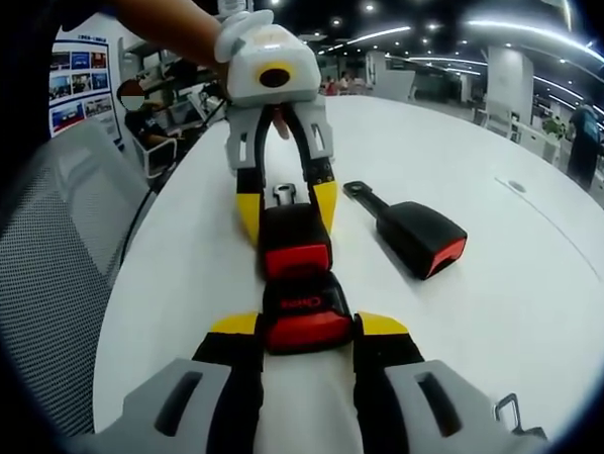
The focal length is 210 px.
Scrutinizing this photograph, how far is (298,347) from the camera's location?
108 millimetres

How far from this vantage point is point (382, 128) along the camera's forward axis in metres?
0.56

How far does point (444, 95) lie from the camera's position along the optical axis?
11.819 ft

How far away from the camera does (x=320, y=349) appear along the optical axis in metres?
0.11

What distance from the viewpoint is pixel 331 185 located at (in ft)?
0.61

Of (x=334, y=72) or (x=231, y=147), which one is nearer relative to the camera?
(x=231, y=147)

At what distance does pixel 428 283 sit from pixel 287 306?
0.11 meters

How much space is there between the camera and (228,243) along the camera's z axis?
0.20m

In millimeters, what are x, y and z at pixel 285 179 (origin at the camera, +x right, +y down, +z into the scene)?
(-25, -70, 310)

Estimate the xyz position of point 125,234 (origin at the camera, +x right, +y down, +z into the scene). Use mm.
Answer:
(-259, 12, 236)

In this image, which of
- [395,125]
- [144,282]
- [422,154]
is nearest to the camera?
[144,282]

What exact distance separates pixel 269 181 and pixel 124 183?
0.852 feet

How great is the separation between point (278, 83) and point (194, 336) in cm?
19.2

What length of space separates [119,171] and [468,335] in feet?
1.62

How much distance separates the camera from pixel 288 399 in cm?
9.0

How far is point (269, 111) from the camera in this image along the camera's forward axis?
18.4 cm

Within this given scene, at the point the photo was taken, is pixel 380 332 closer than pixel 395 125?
Yes

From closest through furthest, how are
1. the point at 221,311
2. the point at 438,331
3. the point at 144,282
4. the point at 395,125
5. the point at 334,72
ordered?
the point at 438,331, the point at 221,311, the point at 144,282, the point at 395,125, the point at 334,72

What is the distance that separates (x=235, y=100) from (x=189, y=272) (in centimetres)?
15.4

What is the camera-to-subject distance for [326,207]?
190mm

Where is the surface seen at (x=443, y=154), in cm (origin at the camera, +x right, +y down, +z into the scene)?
(31.8, -16.1, 38.2)

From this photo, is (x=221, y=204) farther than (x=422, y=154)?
No

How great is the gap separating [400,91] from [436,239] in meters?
1.50
